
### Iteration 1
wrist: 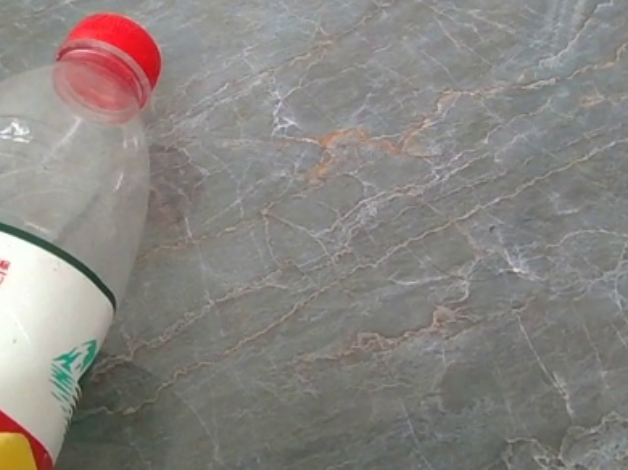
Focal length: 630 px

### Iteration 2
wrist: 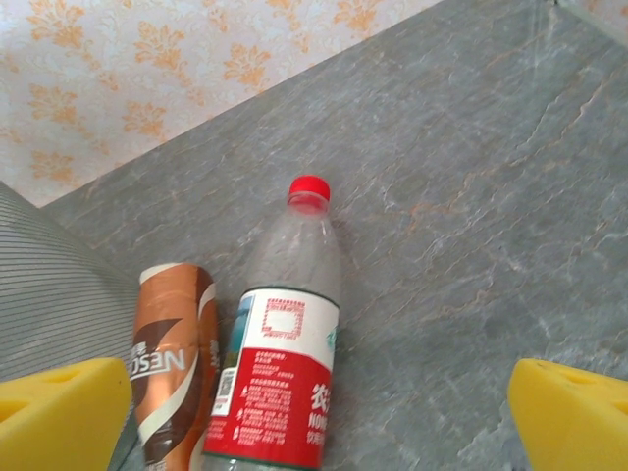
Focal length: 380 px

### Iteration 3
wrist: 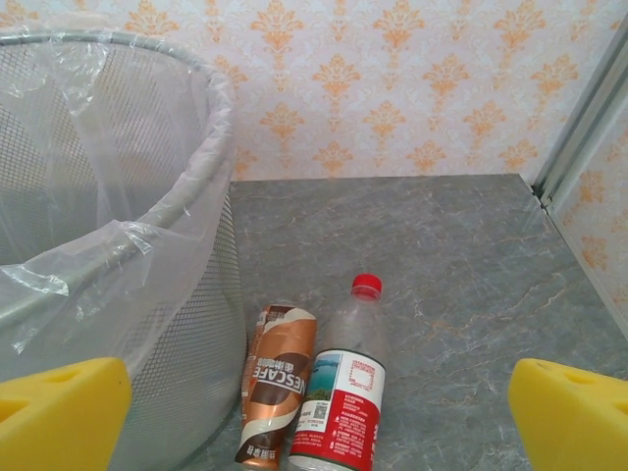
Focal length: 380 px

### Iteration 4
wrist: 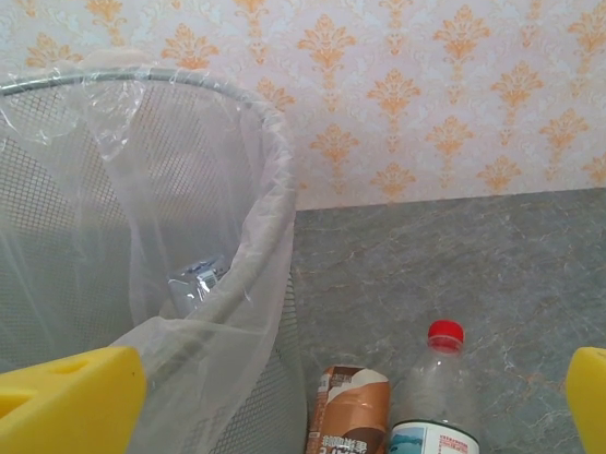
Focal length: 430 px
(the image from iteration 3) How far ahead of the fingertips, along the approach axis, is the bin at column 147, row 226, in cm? The bin at column 147, row 226: 6.6 centimetres.
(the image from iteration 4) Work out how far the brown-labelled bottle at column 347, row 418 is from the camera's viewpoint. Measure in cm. It's about 31.4 centimetres away.
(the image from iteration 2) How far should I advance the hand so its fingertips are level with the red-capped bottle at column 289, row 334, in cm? That'd be 9.5 centimetres.
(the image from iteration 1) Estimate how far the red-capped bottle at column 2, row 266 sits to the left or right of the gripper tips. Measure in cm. 7.3 centimetres to the left, more or less.
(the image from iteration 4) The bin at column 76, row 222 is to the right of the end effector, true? no
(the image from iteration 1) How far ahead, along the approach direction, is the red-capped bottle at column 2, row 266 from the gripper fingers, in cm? Estimated 4.7 centimetres.
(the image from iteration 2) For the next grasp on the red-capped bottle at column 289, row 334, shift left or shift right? My answer: left.
